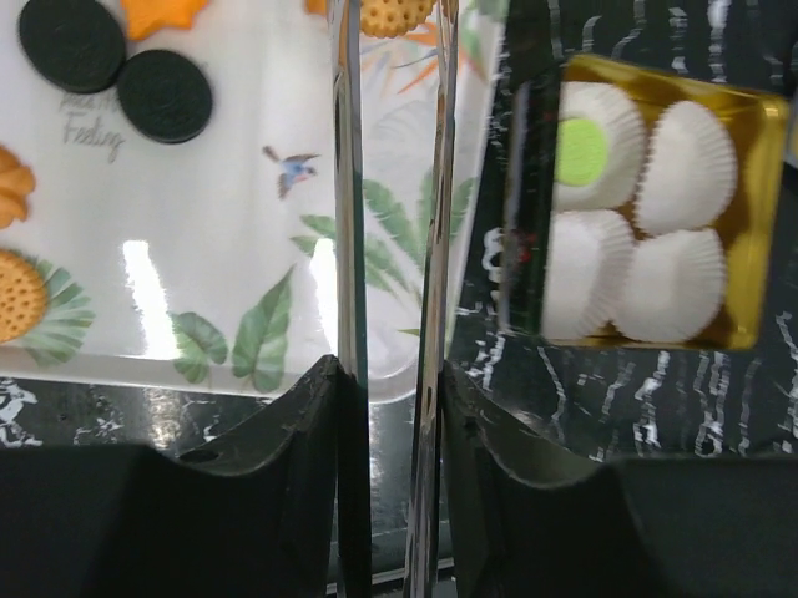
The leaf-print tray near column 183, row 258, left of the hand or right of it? Left.
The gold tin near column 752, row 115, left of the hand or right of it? Right.
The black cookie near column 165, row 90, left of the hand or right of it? Left.
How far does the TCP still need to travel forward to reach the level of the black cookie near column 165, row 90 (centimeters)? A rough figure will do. Approx. 16cm.
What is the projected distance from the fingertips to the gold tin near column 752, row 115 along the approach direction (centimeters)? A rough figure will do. Approx. 23cm.
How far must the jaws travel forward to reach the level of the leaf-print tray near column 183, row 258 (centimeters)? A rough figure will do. Approx. 11cm.
